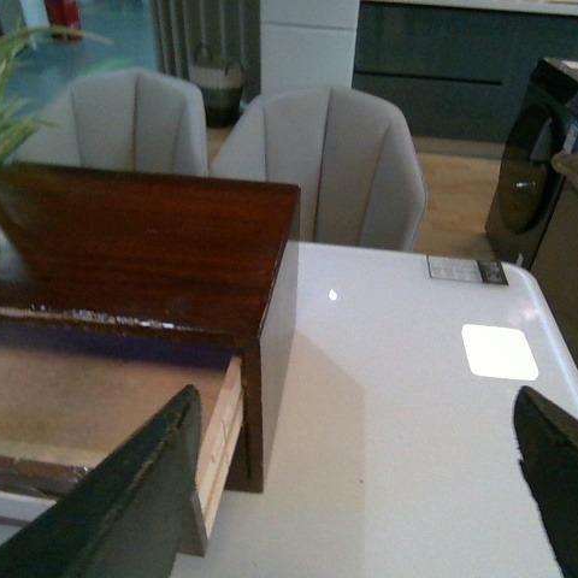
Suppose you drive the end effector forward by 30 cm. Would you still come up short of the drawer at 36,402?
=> No
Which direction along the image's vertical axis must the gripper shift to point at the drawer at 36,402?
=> down
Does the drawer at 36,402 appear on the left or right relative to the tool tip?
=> left
